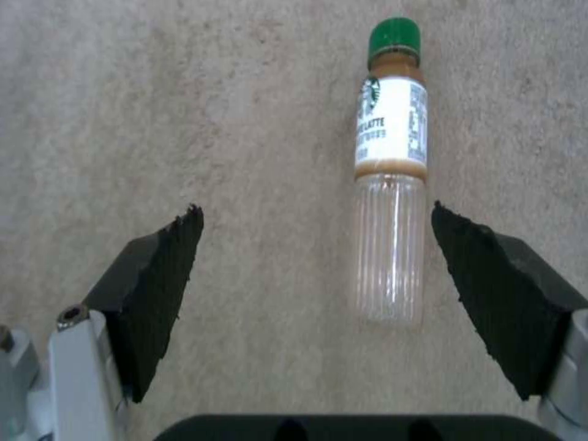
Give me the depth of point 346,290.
25.0 centimeters

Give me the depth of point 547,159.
21.9 centimeters

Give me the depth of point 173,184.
30.9 centimeters

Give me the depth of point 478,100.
23.7 centimeters

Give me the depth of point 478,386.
21.8 centimeters

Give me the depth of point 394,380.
23.3 centimeters

